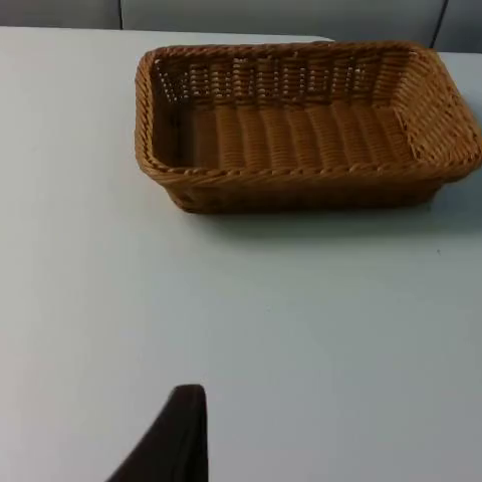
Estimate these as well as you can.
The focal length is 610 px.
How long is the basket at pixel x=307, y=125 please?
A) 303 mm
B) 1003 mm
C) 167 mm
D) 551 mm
A
